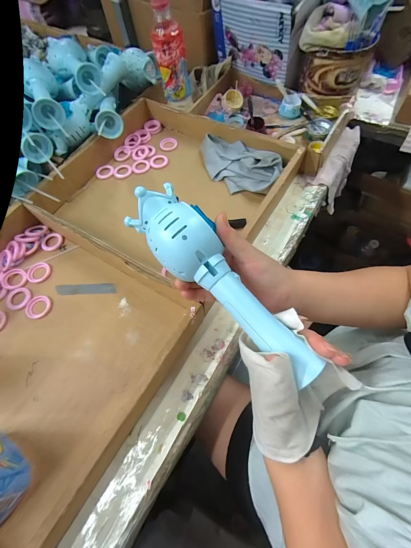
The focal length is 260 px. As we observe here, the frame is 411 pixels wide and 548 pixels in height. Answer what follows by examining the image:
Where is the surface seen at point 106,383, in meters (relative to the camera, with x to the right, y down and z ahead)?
(-0.134, 0.147, 0.352)

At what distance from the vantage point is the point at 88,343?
0.379m

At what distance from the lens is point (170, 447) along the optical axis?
1.038 ft

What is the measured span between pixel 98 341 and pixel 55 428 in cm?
11.3

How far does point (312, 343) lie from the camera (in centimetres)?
23.1

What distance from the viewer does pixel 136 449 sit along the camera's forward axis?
316 mm

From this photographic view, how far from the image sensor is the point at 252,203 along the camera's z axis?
0.477 metres

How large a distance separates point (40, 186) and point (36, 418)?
0.387 metres

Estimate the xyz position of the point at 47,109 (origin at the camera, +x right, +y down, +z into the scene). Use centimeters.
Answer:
(-27.8, -29.0, 45.9)

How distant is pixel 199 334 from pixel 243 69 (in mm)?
600

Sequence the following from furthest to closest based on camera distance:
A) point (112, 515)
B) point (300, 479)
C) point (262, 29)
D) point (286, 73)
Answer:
point (286, 73), point (262, 29), point (112, 515), point (300, 479)

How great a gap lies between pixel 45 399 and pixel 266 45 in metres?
0.727

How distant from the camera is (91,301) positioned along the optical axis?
0.407 m

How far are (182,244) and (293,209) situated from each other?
0.309 m

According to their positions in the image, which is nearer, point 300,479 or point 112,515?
point 300,479

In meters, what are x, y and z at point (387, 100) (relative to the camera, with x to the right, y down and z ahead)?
(0.409, -0.389, 0.588)

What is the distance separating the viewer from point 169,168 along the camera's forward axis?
53.4 centimetres

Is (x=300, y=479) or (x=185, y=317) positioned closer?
(x=300, y=479)

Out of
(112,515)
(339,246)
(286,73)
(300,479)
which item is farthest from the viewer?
(339,246)

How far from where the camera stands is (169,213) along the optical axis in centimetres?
24.3

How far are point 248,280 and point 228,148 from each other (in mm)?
366

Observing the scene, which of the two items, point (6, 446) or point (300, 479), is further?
point (6, 446)

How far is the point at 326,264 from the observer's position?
0.950 m
